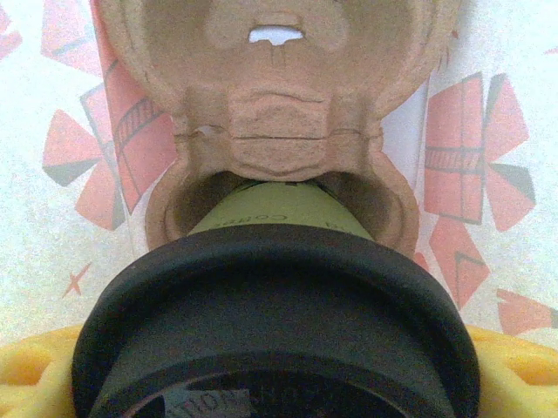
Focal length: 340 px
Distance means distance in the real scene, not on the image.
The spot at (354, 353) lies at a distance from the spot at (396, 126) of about 5in.
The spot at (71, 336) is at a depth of 3in.
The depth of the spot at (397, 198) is 5in.
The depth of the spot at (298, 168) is 5in.
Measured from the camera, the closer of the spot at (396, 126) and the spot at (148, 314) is the spot at (148, 314).
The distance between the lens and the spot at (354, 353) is 2in.
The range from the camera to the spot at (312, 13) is 5in.
